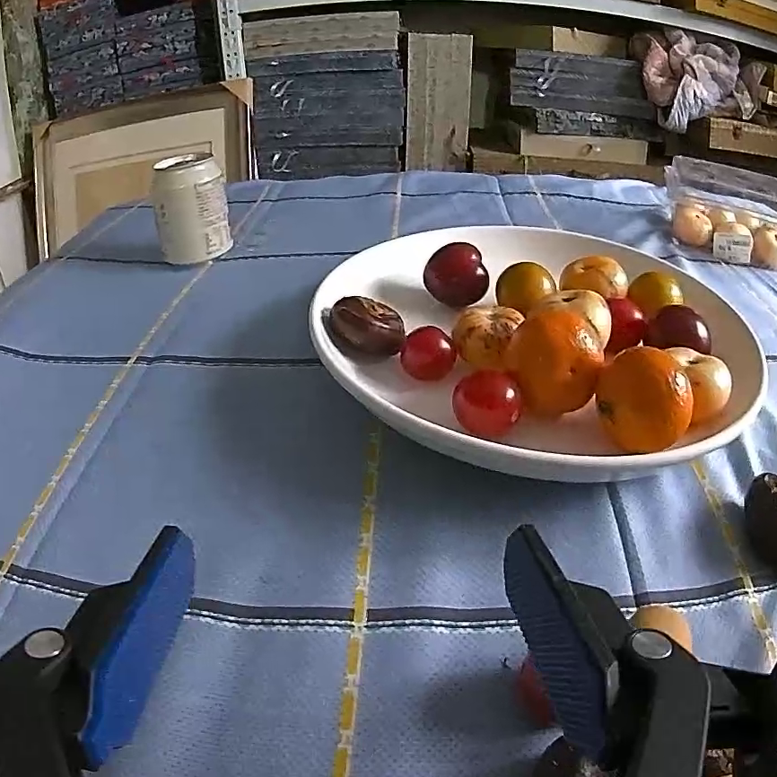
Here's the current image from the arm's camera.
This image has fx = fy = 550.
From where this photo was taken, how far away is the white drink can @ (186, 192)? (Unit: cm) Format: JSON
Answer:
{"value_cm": 41.4}
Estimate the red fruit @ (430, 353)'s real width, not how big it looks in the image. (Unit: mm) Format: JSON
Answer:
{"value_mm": 28}
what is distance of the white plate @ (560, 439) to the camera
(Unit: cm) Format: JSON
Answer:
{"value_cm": 23.9}
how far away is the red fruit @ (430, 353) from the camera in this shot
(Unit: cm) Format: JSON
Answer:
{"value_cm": 26.9}
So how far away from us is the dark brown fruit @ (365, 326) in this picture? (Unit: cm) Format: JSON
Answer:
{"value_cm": 28.1}
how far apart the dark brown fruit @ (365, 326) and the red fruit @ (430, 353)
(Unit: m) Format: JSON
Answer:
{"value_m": 0.037}
